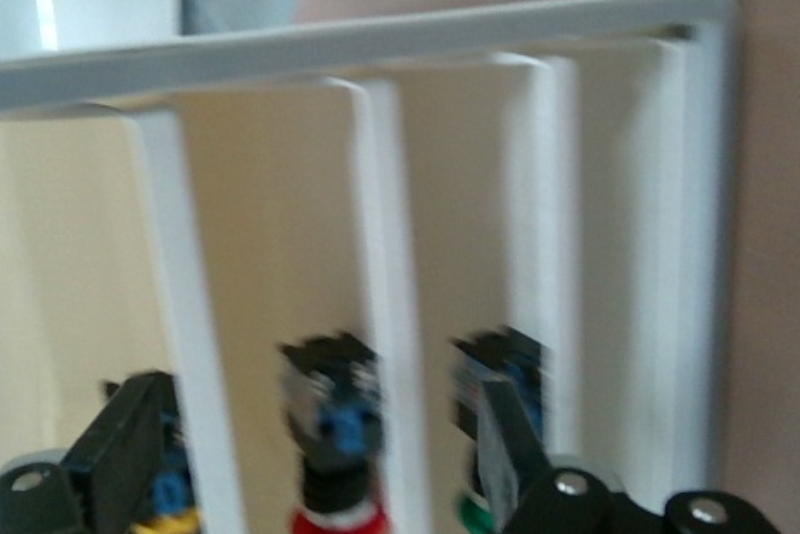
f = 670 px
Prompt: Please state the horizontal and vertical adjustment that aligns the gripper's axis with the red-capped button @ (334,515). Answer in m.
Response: 0.001 metres to the right; 0.072 metres down

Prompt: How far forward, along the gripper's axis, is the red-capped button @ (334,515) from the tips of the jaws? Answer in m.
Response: 0.079 metres

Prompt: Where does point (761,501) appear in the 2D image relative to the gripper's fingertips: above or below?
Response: below

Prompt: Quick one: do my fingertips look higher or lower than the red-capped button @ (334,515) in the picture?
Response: higher

